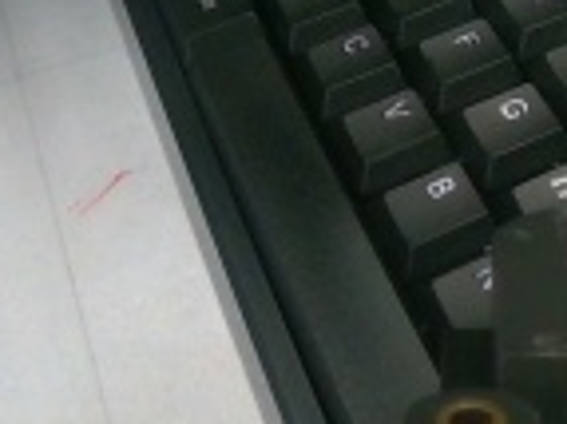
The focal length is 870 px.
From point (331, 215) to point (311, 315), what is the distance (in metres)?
0.02

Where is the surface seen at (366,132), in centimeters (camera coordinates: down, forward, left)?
(-1.4, 15.1, -1.5)

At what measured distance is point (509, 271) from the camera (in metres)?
0.09

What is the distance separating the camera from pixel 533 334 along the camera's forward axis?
7.4 cm

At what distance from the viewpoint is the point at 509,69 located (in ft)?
0.50

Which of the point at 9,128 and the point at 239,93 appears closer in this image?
the point at 239,93

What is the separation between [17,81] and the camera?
20.6cm

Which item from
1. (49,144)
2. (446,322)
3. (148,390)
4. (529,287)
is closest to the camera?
(529,287)

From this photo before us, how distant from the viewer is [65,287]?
0.561ft

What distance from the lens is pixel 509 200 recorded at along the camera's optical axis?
13.8 cm

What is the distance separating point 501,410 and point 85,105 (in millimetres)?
147

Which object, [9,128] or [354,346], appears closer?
[354,346]

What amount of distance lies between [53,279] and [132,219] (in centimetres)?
1.8

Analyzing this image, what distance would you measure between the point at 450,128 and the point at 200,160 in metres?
0.05

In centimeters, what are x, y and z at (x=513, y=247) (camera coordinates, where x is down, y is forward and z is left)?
(0.4, 8.9, -2.4)

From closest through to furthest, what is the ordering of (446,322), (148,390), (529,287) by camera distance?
(529,287), (446,322), (148,390)

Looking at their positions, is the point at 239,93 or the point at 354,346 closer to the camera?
the point at 354,346

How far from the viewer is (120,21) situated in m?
0.21

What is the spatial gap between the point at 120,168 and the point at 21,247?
2.4 centimetres

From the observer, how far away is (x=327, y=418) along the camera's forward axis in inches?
5.10

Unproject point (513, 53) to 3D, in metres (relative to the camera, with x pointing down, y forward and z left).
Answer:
(-0.030, 0.160, -0.043)

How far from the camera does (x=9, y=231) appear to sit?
182mm

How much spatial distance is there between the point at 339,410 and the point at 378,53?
0.07 m
